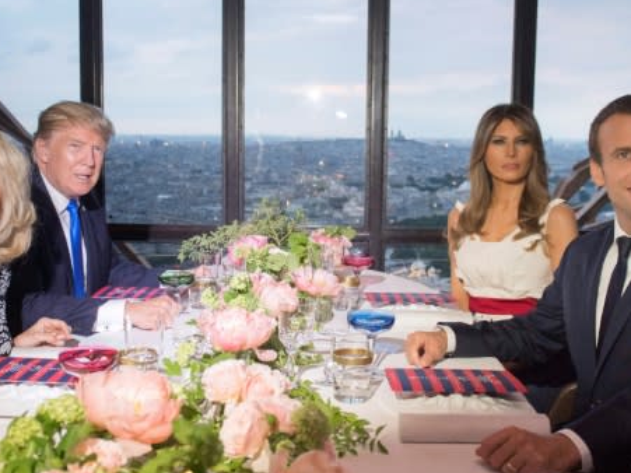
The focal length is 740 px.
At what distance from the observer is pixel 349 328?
2.41 metres

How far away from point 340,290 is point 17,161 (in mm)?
1170

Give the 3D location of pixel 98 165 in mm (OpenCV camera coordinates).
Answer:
(-915, -298, 3058)

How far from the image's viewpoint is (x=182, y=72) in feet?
15.4

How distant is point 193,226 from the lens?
15.9 ft

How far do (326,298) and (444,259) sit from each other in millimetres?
2787

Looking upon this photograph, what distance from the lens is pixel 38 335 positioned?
2.18 m

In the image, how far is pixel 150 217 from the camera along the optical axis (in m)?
4.86

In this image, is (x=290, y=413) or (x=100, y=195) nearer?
(x=290, y=413)

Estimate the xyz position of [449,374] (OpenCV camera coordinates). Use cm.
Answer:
(33, 34, 189)

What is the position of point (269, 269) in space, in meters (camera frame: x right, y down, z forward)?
(-0.15, 0.11, 2.45)

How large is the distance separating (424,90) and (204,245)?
7.64 ft

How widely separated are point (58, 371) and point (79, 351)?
73 millimetres

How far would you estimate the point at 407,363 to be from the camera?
205 cm

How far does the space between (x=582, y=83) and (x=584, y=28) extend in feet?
1.11

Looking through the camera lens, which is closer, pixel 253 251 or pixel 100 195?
pixel 253 251

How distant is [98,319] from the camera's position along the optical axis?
93.7 inches

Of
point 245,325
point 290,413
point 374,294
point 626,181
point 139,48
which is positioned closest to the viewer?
point 290,413

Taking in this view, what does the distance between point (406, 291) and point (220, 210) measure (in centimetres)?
200

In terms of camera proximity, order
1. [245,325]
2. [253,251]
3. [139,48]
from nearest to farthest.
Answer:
[245,325], [253,251], [139,48]

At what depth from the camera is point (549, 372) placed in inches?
98.8

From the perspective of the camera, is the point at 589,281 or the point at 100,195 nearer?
the point at 589,281

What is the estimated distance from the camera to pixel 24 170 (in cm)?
221
